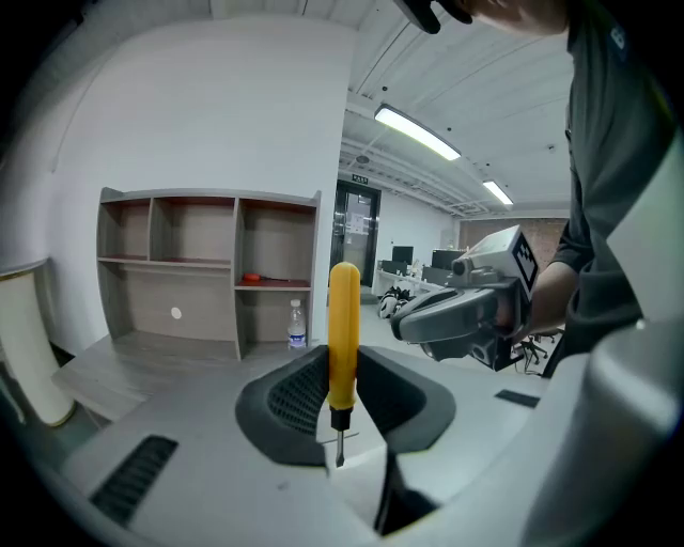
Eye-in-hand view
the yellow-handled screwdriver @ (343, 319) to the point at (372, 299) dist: 3.5 m
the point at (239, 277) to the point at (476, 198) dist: 4.6 m
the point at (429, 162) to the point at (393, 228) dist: 1.6 m
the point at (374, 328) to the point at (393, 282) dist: 1.7 m
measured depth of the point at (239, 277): 0.5 m
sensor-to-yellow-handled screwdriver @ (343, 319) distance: 0.1 m
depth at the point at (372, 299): 3.5 m
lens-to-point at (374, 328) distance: 2.4 m
